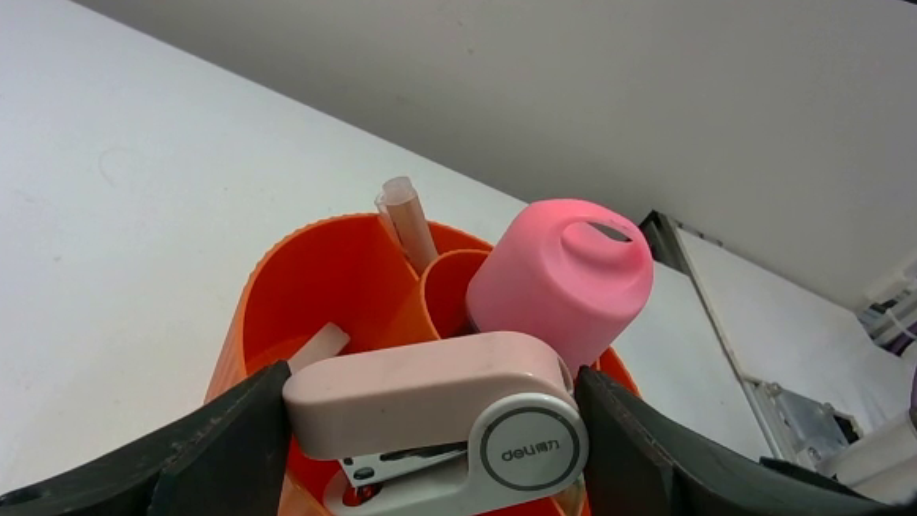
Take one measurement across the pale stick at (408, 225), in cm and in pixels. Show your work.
True size ~ 1.3 cm
Opposite edges: (391, 234), (425, 217)
Apparent size = sqrt((425 - 391)**2 + (234 - 217)**2) = 38 px
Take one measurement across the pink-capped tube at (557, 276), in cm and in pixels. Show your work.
True size ~ 4.1 cm
Opposite edges: (494, 246), (638, 314)
Apparent size = sqrt((638 - 494)**2 + (314 - 246)**2) = 159 px
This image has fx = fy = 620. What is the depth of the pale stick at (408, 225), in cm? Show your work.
Depth = focal length * true size / apparent size = 620 * 1.3 / 38 = 21.2 cm
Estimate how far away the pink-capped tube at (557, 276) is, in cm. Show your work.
Depth = focal length * true size / apparent size = 620 * 4.1 / 159 = 16.0 cm
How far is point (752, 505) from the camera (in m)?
0.07
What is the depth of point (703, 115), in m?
0.54
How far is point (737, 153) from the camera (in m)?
0.57
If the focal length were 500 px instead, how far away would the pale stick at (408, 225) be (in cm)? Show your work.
Depth = focal length * true size / apparent size = 500 * 1.3 / 38 = 17.1 cm
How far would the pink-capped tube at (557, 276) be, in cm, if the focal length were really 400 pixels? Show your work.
Depth = focal length * true size / apparent size = 400 * 4.1 / 159 = 10.3 cm
